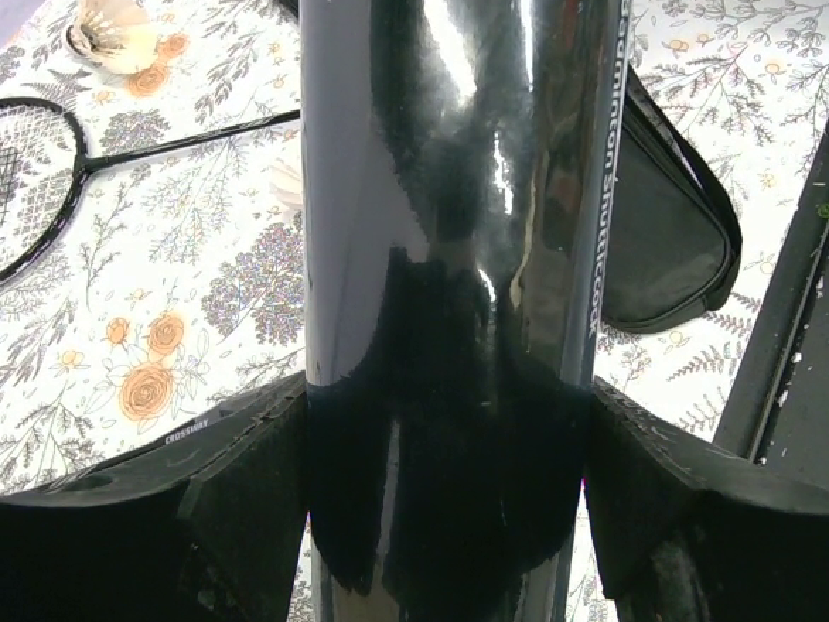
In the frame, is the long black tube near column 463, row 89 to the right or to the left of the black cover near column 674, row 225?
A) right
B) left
B) left
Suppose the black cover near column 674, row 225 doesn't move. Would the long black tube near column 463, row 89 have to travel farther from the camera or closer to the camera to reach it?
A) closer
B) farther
B) farther
